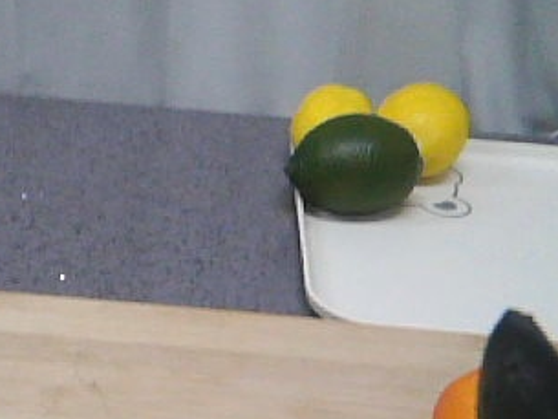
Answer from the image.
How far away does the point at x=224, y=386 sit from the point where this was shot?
roughly 0.416 meters
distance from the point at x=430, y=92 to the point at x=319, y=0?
roughly 0.128 meters
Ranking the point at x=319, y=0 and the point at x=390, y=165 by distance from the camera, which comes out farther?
the point at x=319, y=0
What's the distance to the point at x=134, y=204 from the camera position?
roughly 0.598 meters
